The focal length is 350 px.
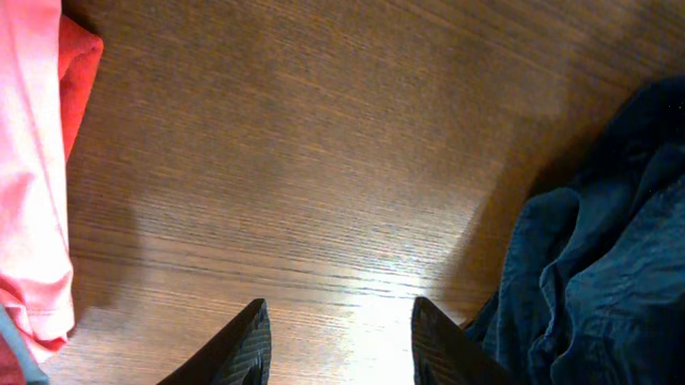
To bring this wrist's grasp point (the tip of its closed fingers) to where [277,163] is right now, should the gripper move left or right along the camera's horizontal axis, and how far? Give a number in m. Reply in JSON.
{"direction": "left", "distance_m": 0.032}

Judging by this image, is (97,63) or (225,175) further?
(225,175)

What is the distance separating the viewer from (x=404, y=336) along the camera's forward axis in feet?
0.779

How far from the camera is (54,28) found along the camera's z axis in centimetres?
12.1

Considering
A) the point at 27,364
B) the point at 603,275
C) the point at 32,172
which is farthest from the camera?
the point at 603,275

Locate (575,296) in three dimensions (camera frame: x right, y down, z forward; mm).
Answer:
(137, 61, 204)

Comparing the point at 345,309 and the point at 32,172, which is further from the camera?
the point at 345,309

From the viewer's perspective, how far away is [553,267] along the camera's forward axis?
202 mm

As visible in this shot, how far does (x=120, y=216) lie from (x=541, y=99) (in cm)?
22.9

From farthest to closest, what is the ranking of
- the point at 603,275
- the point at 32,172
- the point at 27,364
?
the point at 603,275 > the point at 27,364 > the point at 32,172

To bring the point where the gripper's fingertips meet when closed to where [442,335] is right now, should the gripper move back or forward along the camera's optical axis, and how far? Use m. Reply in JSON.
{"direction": "back", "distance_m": 0.025}

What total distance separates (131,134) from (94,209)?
44 millimetres

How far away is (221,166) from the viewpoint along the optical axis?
174 millimetres

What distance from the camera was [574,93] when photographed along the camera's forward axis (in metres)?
0.188

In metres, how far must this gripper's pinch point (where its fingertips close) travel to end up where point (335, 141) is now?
0.102

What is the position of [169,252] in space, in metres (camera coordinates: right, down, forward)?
(-0.094, 0.032, 0.187)

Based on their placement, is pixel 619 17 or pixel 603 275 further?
pixel 603 275

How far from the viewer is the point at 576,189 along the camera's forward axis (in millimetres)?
196

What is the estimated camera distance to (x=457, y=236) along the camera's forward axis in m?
0.213

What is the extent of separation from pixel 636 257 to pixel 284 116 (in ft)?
0.695

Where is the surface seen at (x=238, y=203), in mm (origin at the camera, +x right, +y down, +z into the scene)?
(-55, 6, 182)

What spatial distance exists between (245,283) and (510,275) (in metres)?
0.159

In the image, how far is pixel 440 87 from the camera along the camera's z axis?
176 mm

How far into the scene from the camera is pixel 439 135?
185mm

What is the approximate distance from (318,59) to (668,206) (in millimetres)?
202

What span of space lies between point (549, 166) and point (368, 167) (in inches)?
4.31

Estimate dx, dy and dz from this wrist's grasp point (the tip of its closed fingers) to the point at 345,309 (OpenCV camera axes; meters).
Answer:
(0.002, 0.040, 0.125)
